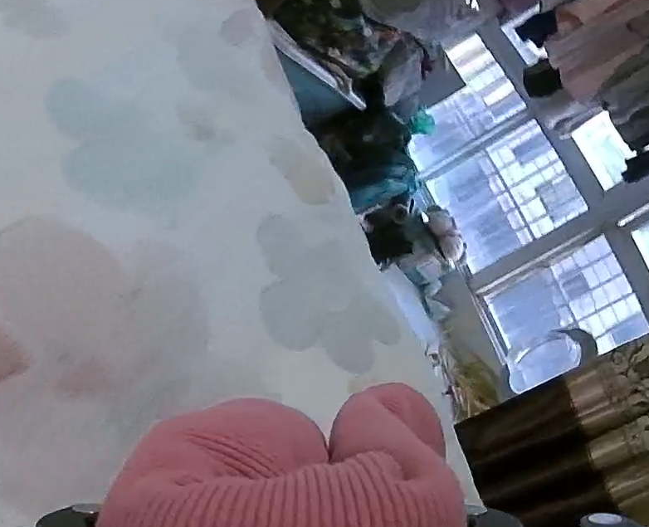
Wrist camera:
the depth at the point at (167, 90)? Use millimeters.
about 537 millimeters
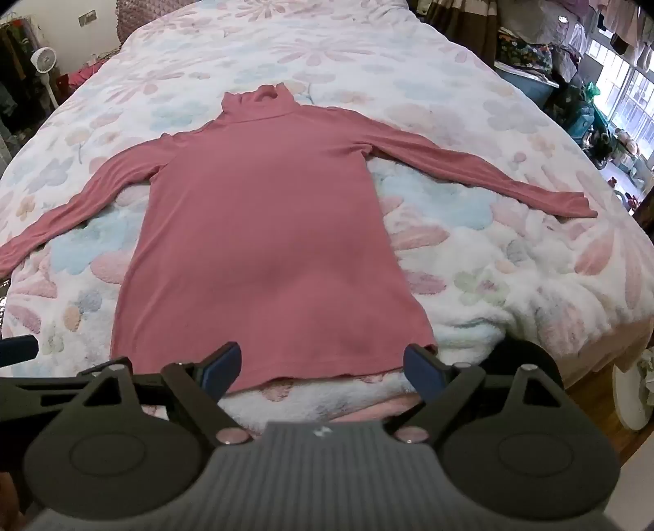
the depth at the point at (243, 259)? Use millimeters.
about 328 millimeters
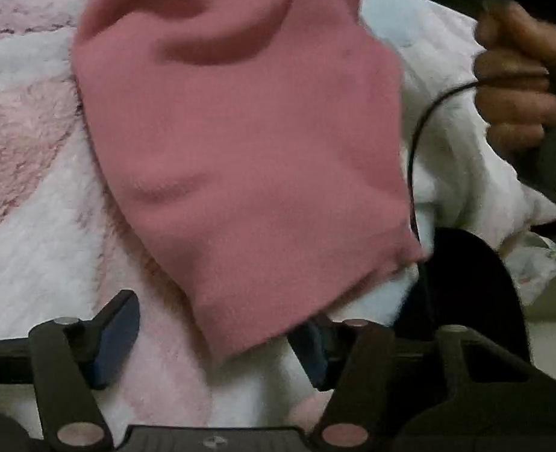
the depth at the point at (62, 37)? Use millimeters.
about 152 millimeters
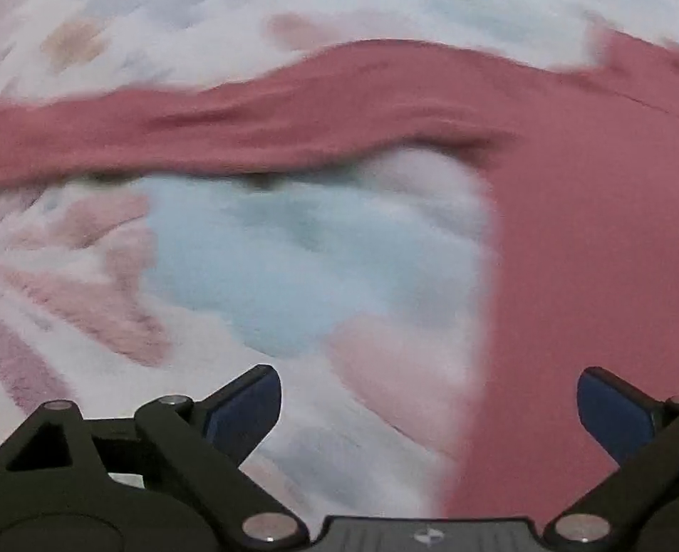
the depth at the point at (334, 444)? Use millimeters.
about 219 millimeters
